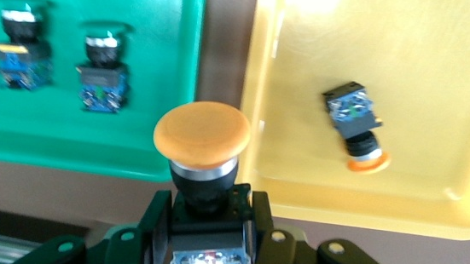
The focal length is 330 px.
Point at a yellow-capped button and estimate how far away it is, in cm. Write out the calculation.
Pixel: (200, 134)
Edge pixels: (153, 135), (249, 135)
Apparent size = 249 - 153 = 96 px
True size ≈ 3.8 cm
Distance = focal length * true size / apparent size = 330 * 3.8 / 96 = 13.1 cm
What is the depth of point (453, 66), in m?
0.30
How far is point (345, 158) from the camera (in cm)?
32.9
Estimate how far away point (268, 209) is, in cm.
13.8
